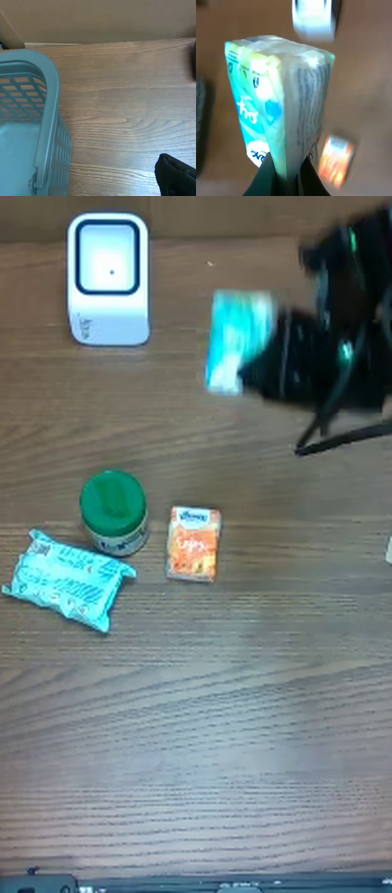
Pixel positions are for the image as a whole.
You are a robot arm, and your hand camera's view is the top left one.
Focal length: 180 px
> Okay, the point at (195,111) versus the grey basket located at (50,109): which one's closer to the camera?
The grey basket located at (50,109)
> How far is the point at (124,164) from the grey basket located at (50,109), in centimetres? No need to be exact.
30 centimetres
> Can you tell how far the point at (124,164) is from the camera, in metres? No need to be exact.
0.43 metres
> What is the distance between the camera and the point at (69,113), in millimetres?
497 millimetres
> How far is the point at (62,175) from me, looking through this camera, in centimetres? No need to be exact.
31 centimetres
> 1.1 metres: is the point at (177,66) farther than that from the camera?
No
